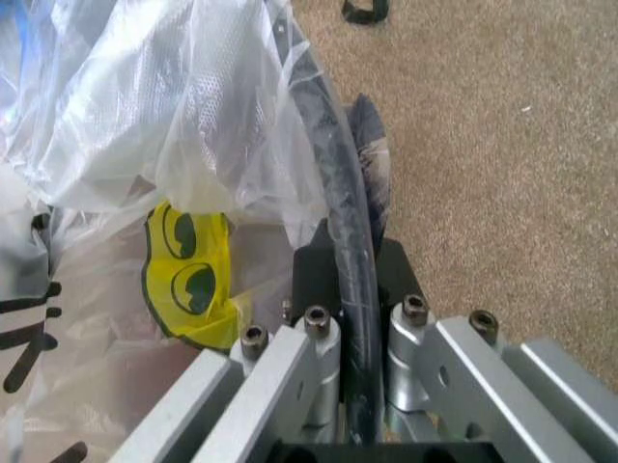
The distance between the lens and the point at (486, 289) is 0.312 m.
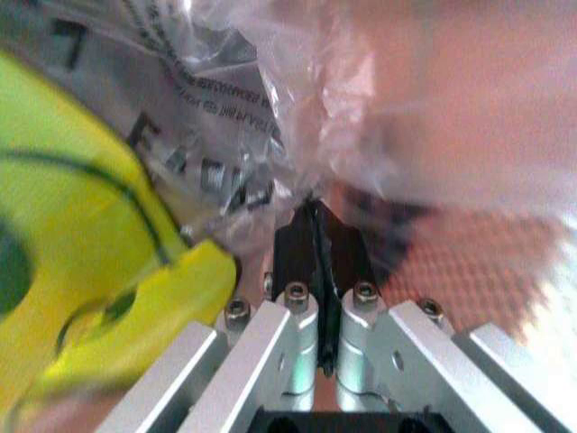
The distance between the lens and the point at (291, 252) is 0.113 m.
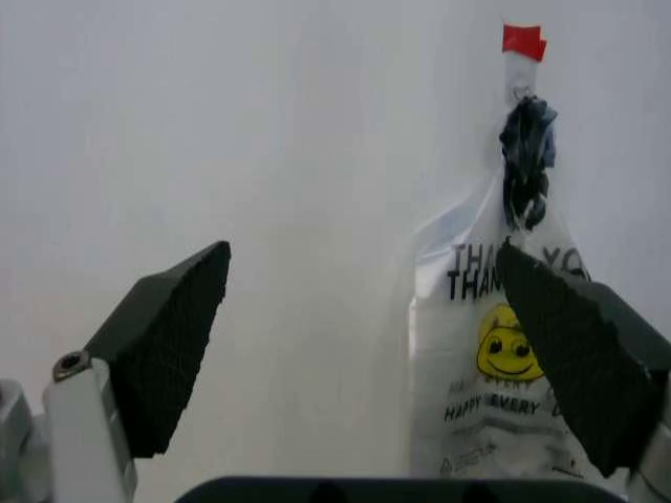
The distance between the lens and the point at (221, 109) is 0.443 m.
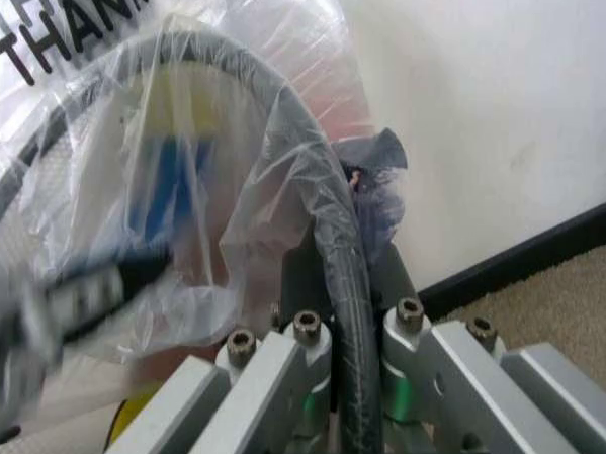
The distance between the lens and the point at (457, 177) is 0.398 m.
